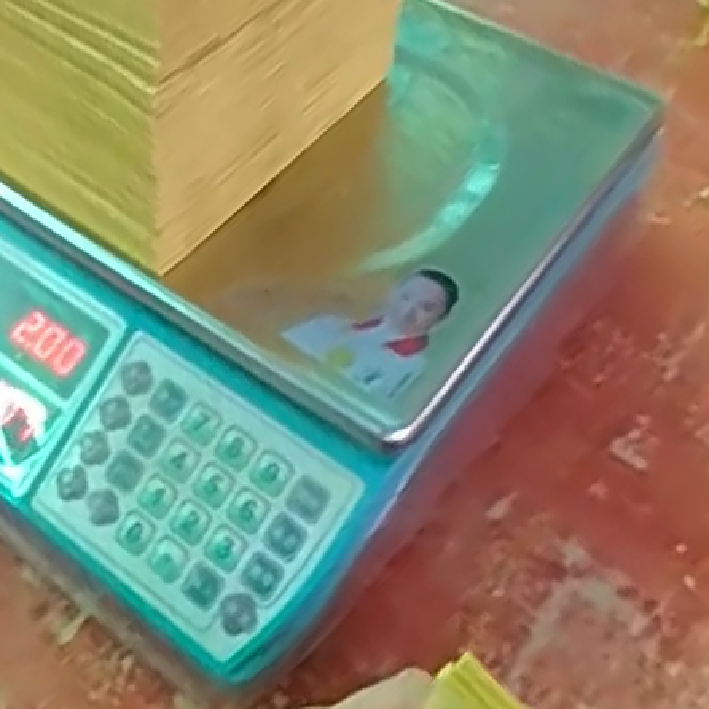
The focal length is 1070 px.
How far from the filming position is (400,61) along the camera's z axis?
1.651 ft

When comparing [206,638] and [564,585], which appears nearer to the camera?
[206,638]

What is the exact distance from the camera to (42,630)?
458mm

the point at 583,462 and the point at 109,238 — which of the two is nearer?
the point at 109,238

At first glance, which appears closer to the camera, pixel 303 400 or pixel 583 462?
pixel 303 400

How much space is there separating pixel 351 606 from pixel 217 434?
91mm

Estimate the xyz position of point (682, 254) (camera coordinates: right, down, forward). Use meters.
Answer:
(0.172, -0.054, 0.577)

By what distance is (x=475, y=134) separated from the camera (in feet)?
1.578

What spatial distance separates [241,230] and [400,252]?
7.2 centimetres

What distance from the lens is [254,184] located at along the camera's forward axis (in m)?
0.457

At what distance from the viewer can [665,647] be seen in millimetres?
464

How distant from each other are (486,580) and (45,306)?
0.224m

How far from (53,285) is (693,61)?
427 mm

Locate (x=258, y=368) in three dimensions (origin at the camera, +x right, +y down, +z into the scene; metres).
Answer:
(-0.038, 0.005, 0.422)

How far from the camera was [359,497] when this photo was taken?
1.351 feet

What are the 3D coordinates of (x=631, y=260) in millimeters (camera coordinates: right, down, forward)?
(143, -50, 567)

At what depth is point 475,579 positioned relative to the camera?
0.476m

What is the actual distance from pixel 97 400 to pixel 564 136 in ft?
0.775

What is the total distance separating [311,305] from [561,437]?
150mm

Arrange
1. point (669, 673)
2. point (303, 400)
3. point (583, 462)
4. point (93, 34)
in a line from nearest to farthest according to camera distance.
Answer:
1. point (93, 34)
2. point (303, 400)
3. point (669, 673)
4. point (583, 462)

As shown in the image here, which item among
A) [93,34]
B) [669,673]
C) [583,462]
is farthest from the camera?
[583,462]

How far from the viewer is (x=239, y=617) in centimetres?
41.8

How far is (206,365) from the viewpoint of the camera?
438 mm
